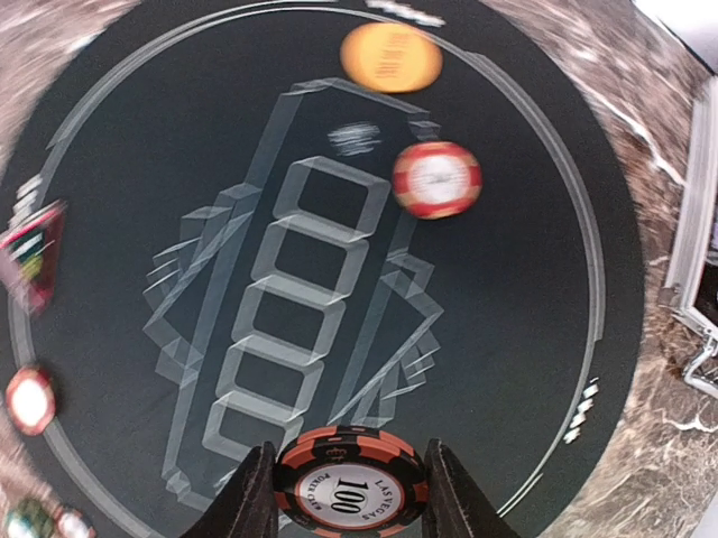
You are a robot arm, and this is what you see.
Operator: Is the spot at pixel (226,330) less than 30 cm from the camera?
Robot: yep
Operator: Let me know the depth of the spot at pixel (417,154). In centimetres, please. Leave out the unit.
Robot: 19.7
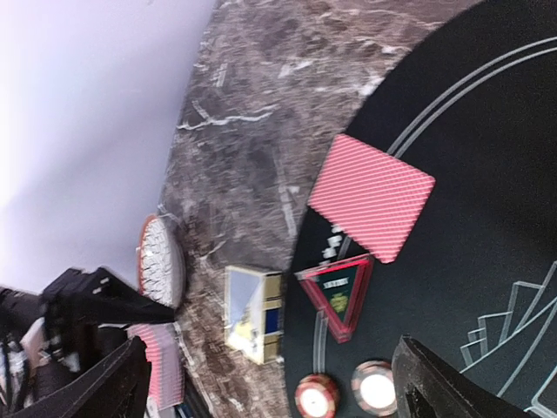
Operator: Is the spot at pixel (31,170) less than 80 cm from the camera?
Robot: yep
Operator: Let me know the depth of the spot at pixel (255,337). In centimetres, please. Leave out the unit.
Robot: 26.6
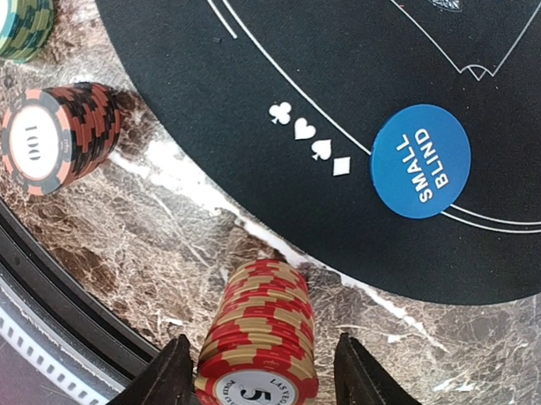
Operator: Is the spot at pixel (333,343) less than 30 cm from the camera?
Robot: yep
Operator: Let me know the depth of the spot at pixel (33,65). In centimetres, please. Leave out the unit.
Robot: 10.9
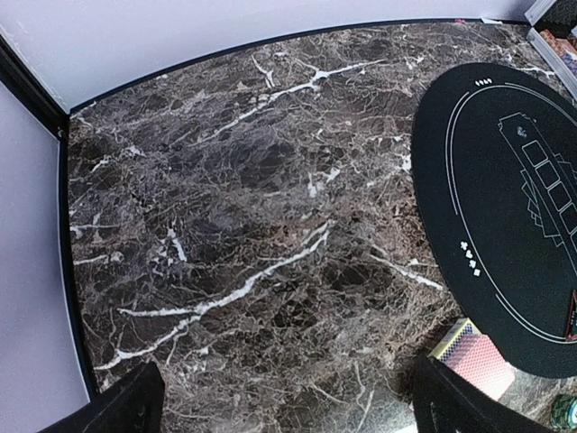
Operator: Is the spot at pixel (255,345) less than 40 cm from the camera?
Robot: yep
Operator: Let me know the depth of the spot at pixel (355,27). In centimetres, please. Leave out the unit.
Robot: 41.2
